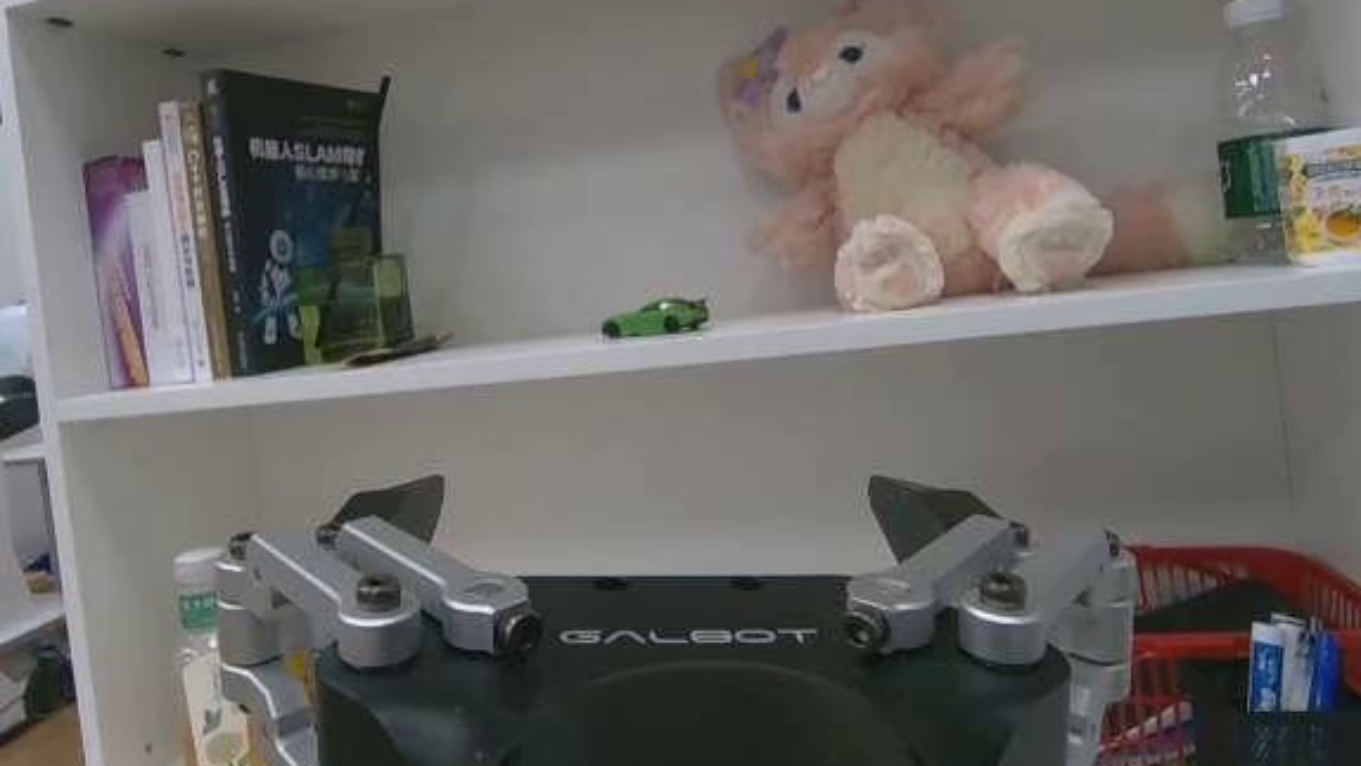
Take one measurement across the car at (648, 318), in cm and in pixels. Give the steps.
Physical size ≈ 7.9 cm
Endpoints: (602, 323), (708, 312)
Size in the image = √((708 - 602)² + (323 - 312)²) = 107 px
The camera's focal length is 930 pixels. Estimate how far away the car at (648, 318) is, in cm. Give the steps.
Depth = focal length · physical size / size in the image = 930 · 7.9 / 107 = 68.7 cm
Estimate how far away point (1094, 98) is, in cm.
76.1
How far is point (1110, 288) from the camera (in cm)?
59.5
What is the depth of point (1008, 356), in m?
0.785
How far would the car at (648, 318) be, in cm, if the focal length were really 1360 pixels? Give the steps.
Depth = focal length · physical size / size in the image = 1360 · 7.9 / 107 = 100.4 cm
